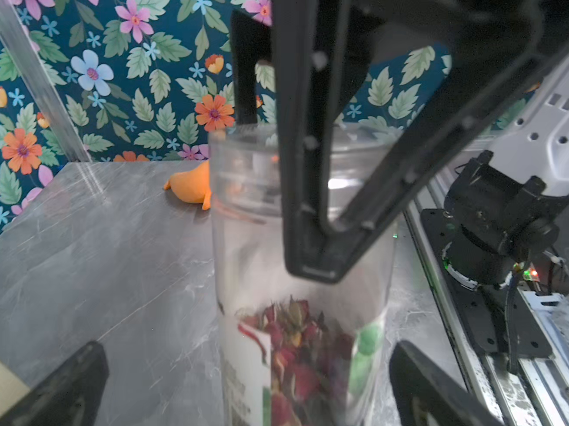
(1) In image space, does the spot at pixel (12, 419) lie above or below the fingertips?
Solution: In the shot, the spot at pixel (12, 419) is below the fingertips.
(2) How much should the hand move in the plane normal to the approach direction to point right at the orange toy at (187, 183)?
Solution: Move the gripper 12 cm left and 14 cm down.
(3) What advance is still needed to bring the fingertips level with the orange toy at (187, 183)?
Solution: 41 cm more.
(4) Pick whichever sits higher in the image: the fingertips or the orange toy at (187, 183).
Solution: In the image, the orange toy at (187, 183) appears higher than the fingertips.
